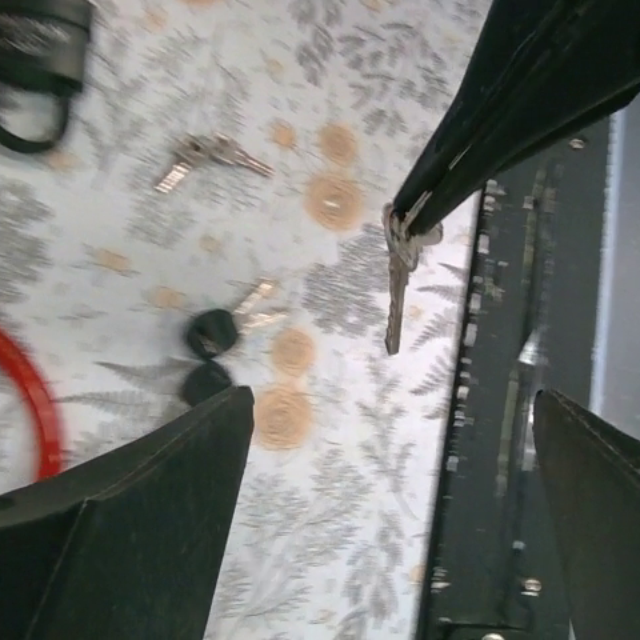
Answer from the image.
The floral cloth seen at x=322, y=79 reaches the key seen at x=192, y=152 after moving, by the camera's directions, 3 inches left, 3 inches down and 2 inches back.
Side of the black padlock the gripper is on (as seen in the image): right
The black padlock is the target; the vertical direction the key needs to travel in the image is up.
